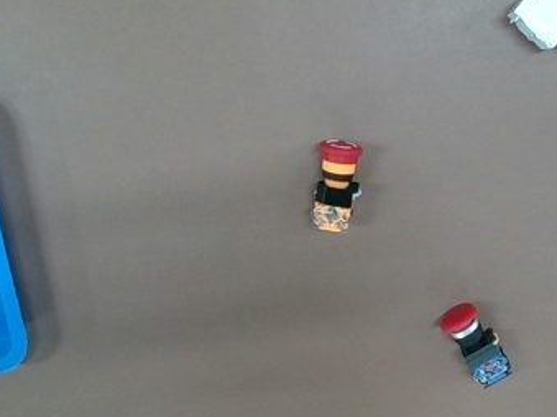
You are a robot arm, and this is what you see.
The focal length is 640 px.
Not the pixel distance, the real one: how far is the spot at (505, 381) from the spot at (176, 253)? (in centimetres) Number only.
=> 34.5
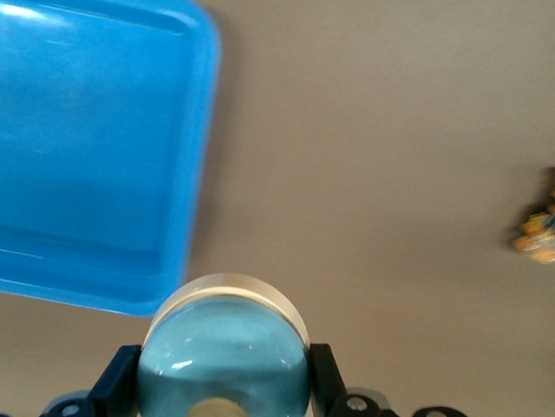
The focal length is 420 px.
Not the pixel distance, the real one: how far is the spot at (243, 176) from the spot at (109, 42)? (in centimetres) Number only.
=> 14.8
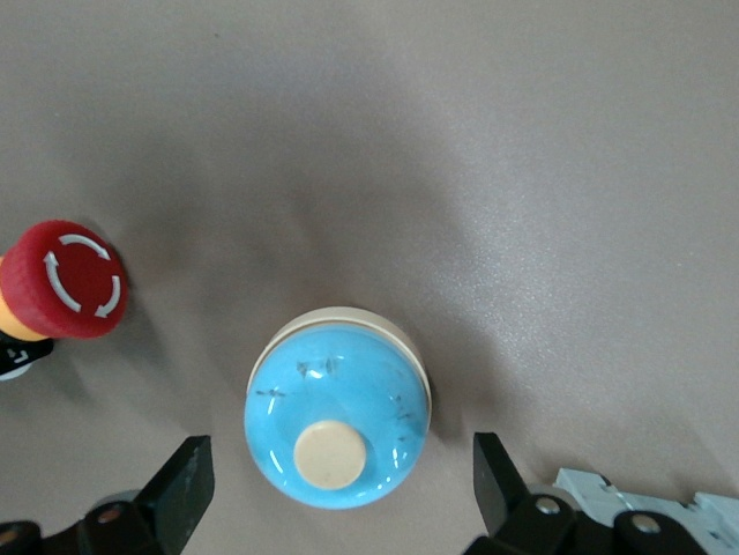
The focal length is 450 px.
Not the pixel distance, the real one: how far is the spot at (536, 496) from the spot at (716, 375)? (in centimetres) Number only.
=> 9.4
